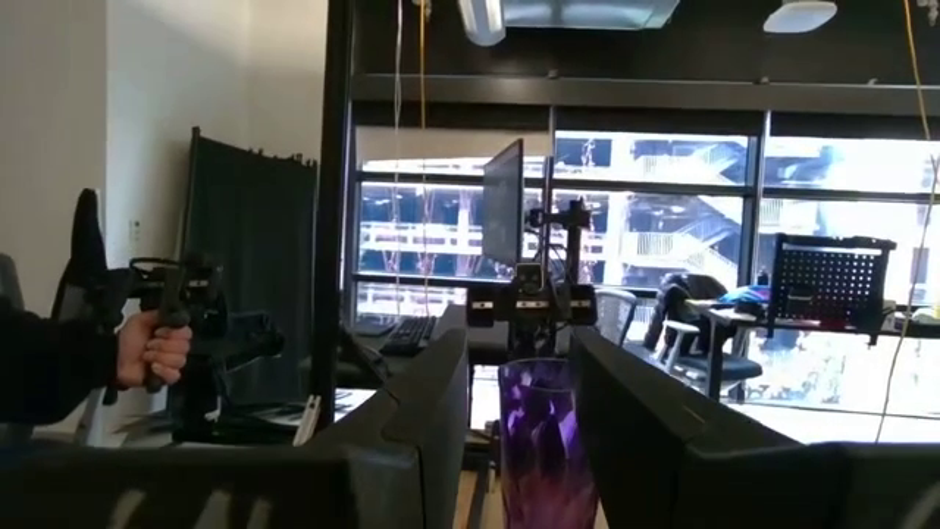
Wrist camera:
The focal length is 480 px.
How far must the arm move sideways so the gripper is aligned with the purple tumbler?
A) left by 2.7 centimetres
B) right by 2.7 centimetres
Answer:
B)
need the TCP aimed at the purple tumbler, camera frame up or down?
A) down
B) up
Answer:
A)
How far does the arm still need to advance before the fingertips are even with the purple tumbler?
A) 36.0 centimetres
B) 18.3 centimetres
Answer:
B)
